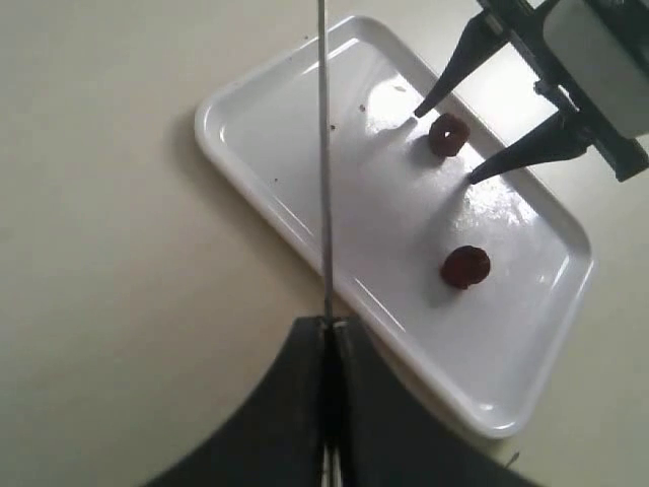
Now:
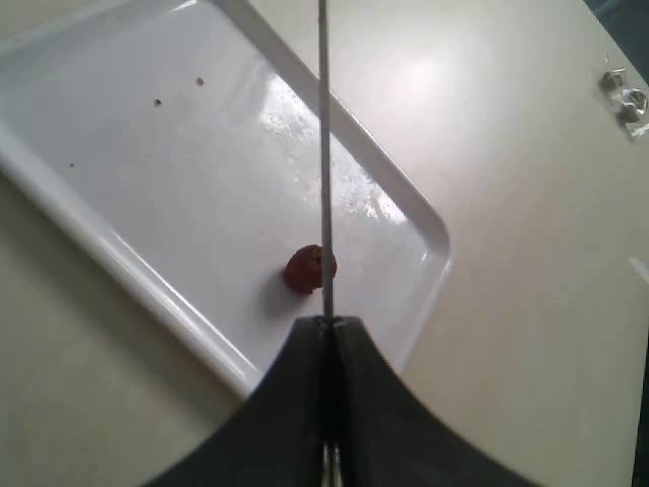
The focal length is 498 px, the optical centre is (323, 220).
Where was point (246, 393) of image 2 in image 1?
[421, 369]
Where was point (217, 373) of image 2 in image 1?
[395, 351]
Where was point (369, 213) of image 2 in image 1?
[511, 219]
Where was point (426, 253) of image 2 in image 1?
[568, 256]
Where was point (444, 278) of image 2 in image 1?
[588, 280]
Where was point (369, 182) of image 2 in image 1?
[509, 190]
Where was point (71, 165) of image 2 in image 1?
[276, 180]
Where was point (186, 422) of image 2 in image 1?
hidden
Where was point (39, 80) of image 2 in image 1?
[249, 114]
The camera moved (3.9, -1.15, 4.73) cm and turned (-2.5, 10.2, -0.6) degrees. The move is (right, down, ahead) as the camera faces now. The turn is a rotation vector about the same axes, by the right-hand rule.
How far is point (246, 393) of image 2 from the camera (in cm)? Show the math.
Match in image 1: (421, 369)
Lens distortion: small
Without the rotation = (421, 369) rotated by (2.5, -10.2, 0.6) degrees = (329, 344)
Parallax in x = 329 - 246 = 83 px
Pixels from centre = 329 - 323 = 6 px
Depth = (focal length · move right - pixels from centre · move ahead) / parallax = (498 · 3.9 - 6 · 4.73) / 83 = (1942.2 - 28.38) / 83 = 1913.82 / 83 = 23.1 cm
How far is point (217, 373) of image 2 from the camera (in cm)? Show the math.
Match in image 1: (395, 351)
Lens distortion: small
Without the rotation = (395, 351) rotated by (2.5, -10.2, 0.6) degrees = (304, 327)
Parallax in x = 304 - 217 = 87 px
Pixels from centre = 304 - 323 = -19 px
Depth = (focal length · move right - pixels from centre · move ahead) / parallax = (498 · 3.9 - (-19) · 4.73) / 87 = (1942.2 - (-89.87)) / 87 = 2032.07 / 87 = 23.4 cm
